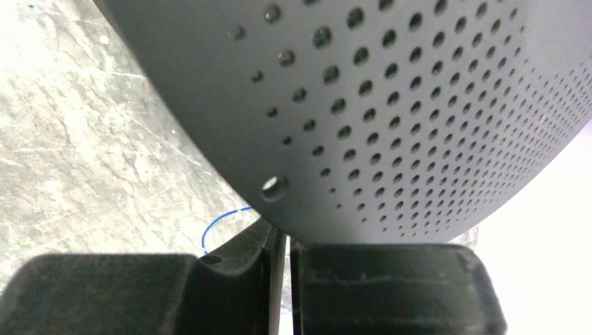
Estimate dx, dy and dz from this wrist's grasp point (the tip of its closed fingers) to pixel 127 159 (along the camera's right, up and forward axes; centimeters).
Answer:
(-17.0, 2.5, 15.4)

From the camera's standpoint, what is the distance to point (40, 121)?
26.6 centimetres

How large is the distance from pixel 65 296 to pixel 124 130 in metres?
0.31

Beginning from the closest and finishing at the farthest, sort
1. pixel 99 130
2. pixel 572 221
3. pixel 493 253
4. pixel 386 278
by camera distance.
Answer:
pixel 386 278 → pixel 99 130 → pixel 572 221 → pixel 493 253

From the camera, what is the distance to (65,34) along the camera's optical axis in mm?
252

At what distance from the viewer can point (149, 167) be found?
12.36 inches

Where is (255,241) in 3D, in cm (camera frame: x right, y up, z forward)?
(-1.3, -2.2, 8.9)

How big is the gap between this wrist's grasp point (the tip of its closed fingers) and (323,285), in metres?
0.12

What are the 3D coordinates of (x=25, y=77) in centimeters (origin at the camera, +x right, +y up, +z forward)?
(-23.2, 7.5, 25.2)

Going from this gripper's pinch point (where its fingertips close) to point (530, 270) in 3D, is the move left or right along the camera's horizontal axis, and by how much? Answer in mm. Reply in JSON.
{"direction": "right", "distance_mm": 391}

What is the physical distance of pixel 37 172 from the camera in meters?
0.28

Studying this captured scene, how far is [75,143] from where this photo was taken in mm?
282

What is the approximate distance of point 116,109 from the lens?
0.934 ft

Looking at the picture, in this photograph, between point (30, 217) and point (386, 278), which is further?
point (30, 217)

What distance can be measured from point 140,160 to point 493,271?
0.63 m

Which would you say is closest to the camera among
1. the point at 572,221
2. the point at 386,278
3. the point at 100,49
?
the point at 386,278

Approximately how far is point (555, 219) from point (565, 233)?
2.2cm

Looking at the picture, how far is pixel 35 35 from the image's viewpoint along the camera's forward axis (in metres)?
0.25

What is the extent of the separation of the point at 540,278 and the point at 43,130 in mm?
696

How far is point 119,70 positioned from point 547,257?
0.63m

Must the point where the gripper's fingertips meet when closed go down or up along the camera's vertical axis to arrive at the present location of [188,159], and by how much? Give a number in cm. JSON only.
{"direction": "up", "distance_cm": 2.6}

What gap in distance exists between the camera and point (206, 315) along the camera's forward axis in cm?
4.0

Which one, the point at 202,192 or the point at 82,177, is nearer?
the point at 82,177

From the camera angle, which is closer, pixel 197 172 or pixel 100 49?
pixel 100 49

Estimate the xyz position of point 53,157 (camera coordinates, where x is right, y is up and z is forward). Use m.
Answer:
(-0.231, 0.008, 0.279)

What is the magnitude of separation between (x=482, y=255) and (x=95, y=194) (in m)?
0.65

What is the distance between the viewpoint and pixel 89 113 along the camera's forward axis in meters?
0.28
